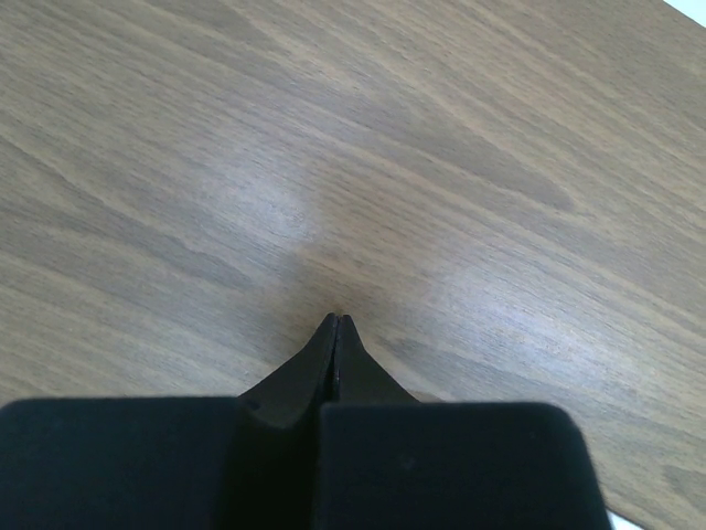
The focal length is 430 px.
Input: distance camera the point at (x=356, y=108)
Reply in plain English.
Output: The point at (x=356, y=108) is at a depth of 14.3 centimeters.
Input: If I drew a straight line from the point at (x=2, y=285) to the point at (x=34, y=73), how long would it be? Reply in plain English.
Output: Straight-line distance, the point at (x=2, y=285) to the point at (x=34, y=73): 7.2 centimeters.
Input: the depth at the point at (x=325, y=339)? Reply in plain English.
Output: From the viewpoint of this photo, the point at (x=325, y=339) is 11.7 centimeters away.
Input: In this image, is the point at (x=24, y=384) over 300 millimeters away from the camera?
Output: no
